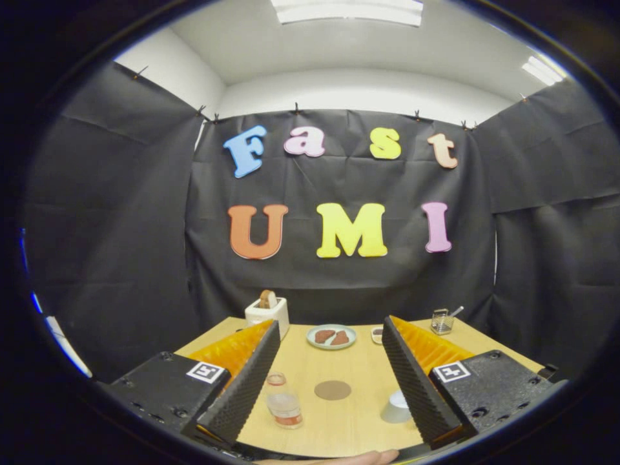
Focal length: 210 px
Question: How far back from the lens is point 380,205? Round it.
Answer: Around 101 cm

Question: Looking at this photo, what's the depth of point 276,89? Round it.
Answer: Around 127 cm

Question: distance from camera to point 473,245? Round it.
Answer: Around 92 cm

